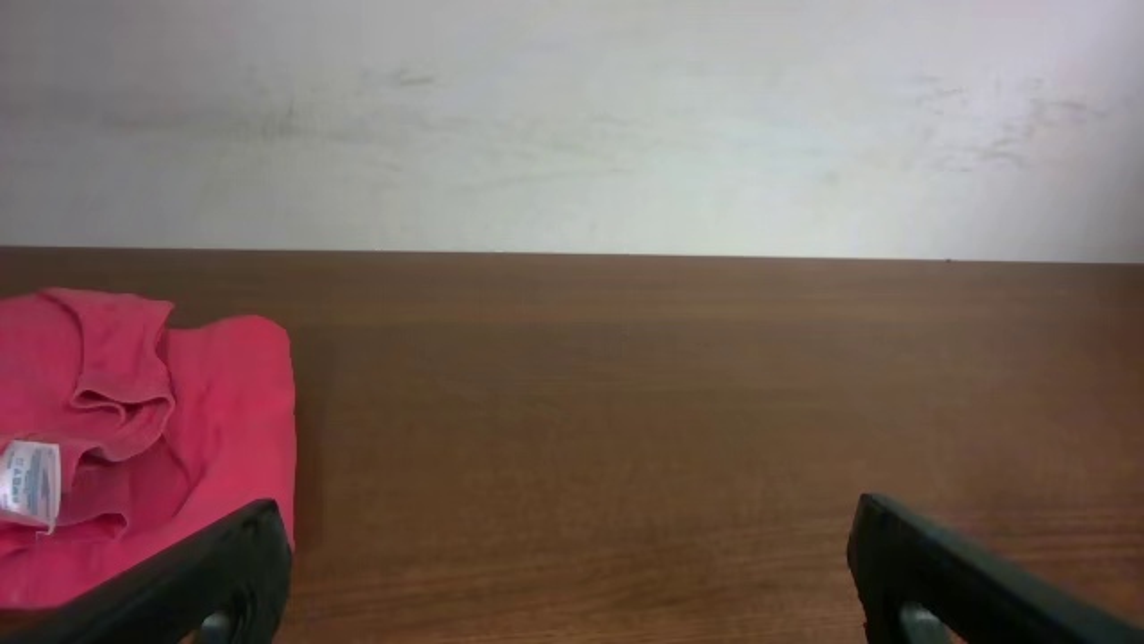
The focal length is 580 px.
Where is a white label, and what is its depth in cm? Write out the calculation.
Location: (29, 462)
Edge pixels: (30, 442), (30, 525)
Size in the image = 525 - 442 = 83 px
Real size ≈ 3.7 cm
Depth = focal length · real size / size in the image = 580 · 3.7 / 83 = 25.9 cm
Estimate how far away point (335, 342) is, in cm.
45.3
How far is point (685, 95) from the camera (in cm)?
57.5
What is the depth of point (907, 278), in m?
0.667
